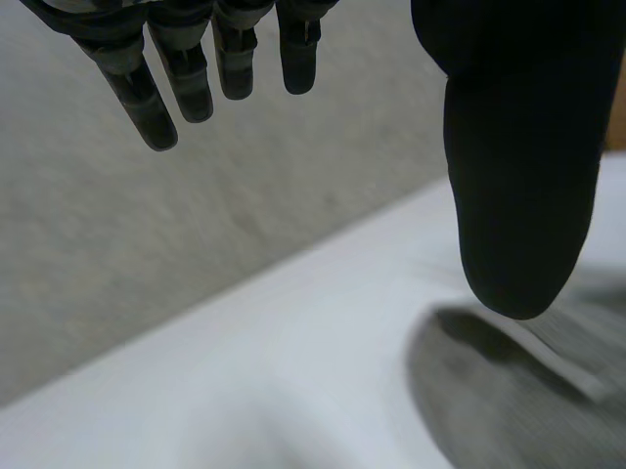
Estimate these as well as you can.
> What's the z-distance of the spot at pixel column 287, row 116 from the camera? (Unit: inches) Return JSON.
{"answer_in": 28.9}
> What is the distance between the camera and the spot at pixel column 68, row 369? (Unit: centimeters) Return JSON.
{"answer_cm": 56.4}
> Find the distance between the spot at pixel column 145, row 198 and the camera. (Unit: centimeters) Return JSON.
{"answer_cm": 63.4}
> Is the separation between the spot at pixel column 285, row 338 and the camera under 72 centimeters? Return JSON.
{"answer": true}
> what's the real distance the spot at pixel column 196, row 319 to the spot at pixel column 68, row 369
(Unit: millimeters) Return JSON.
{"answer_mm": 202}
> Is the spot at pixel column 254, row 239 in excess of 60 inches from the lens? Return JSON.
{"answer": false}
